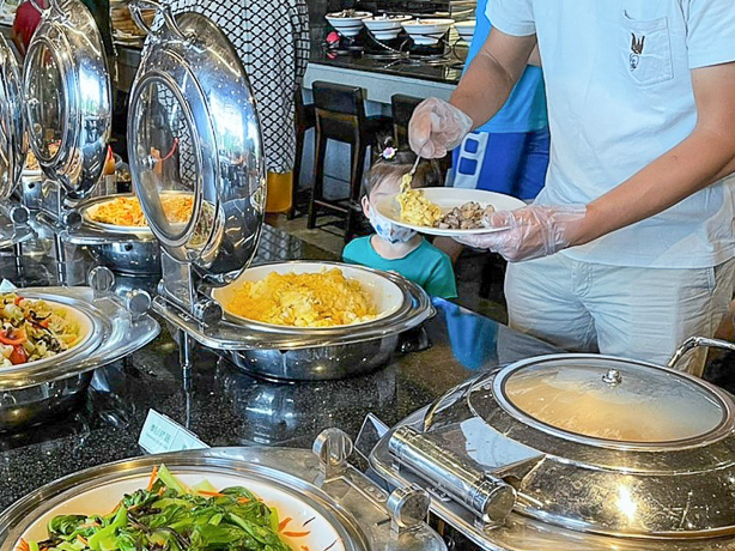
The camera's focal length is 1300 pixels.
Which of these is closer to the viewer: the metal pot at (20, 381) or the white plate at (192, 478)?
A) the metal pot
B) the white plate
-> B)
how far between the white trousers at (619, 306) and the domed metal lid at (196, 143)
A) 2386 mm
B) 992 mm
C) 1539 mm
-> B)
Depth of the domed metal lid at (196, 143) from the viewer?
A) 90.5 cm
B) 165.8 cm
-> B)
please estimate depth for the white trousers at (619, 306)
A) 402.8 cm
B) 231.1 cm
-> B)
